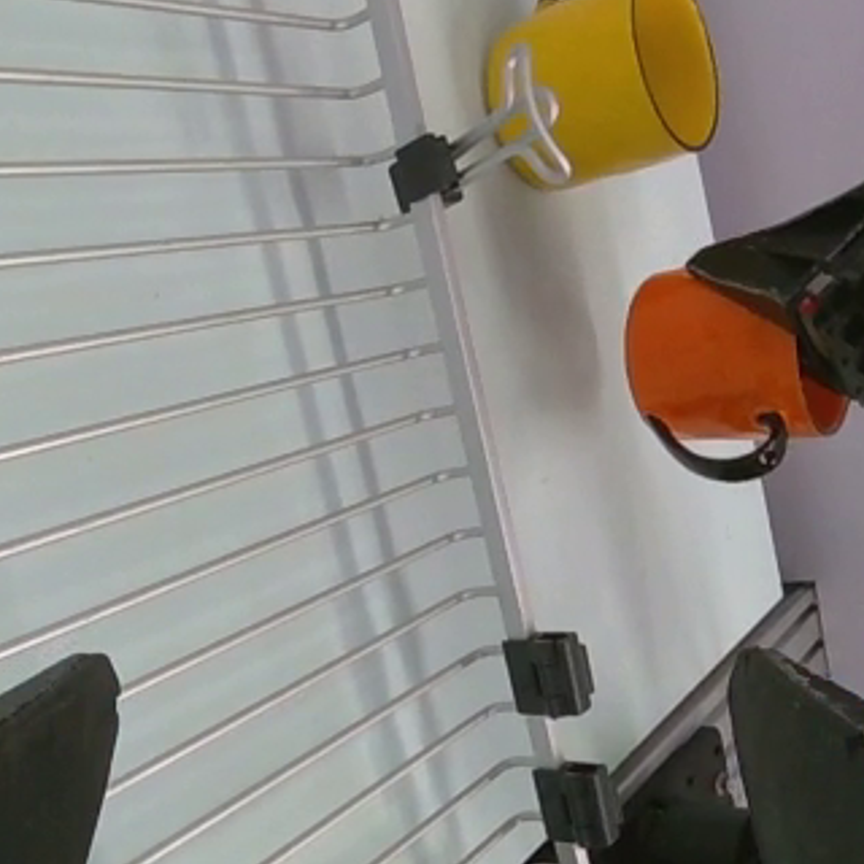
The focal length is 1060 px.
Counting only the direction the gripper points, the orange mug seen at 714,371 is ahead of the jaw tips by 27.7cm.
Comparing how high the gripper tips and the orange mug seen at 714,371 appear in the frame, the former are lower.
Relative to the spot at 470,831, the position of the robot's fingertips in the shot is higher.
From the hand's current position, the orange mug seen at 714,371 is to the right.
